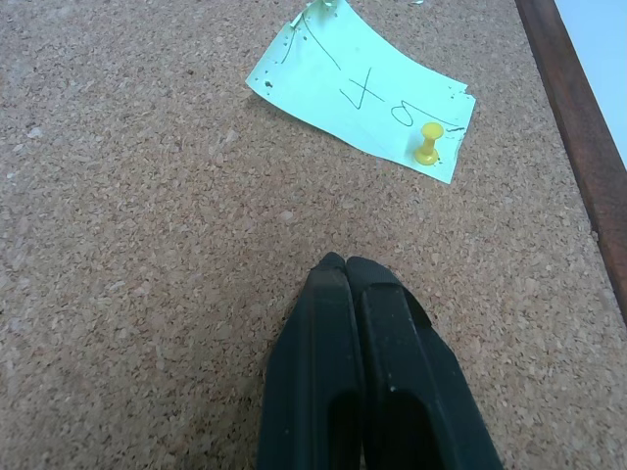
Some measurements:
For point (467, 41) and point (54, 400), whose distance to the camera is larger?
Point (467, 41)
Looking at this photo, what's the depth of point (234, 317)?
~9.6cm
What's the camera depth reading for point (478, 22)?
~17.2cm
